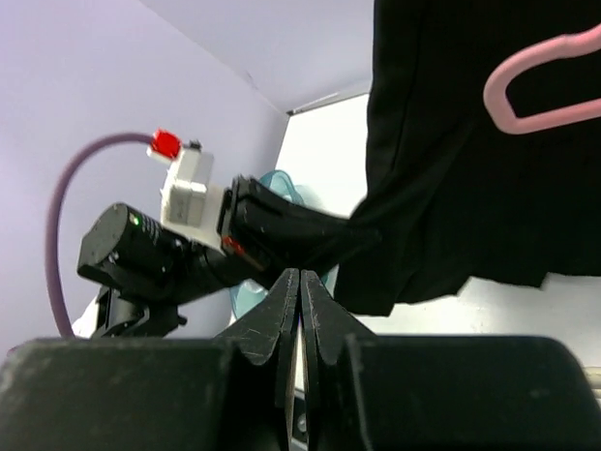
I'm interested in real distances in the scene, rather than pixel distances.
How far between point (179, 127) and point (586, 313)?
34.70 inches

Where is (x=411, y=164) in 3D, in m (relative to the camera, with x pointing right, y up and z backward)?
(0.084, 0.046, -0.287)

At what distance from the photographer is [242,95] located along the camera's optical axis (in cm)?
108.0

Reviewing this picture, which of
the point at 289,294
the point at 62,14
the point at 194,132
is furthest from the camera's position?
the point at 194,132

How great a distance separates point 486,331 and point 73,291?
759mm

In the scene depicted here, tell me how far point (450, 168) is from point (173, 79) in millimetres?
826

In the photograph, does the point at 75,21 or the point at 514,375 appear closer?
the point at 514,375

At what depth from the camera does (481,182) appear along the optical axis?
0.31 meters

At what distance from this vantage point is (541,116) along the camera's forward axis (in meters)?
0.25

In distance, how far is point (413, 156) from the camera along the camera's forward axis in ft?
0.93

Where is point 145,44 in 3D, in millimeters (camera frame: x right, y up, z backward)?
(-361, 423, -878)

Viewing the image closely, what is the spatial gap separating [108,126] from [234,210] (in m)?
0.67

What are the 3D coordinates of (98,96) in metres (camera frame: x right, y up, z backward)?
(-0.431, 0.275, -0.802)

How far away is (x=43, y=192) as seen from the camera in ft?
2.40

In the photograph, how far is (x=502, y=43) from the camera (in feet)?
0.78

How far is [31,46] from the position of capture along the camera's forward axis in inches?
28.38

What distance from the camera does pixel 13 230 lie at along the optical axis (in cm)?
69.7

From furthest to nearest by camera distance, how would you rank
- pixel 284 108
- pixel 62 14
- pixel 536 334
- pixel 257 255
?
pixel 284 108, pixel 62 14, pixel 536 334, pixel 257 255

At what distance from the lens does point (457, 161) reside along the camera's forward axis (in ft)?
0.95

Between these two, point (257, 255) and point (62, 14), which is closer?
point (257, 255)

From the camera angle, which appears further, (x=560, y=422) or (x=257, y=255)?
(x=257, y=255)

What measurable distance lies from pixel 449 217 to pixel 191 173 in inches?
8.61

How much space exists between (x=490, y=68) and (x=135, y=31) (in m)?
0.87
